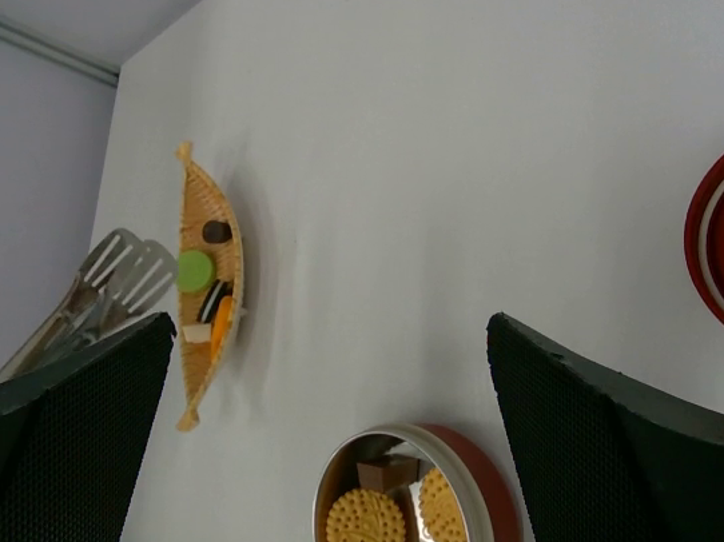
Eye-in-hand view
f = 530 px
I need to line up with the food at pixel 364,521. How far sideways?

1.9 cm right

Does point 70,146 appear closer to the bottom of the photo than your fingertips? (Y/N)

N

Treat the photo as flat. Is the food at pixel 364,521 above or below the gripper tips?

below

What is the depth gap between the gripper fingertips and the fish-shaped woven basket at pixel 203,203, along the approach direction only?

30.9 cm

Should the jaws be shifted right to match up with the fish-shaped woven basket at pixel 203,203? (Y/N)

N

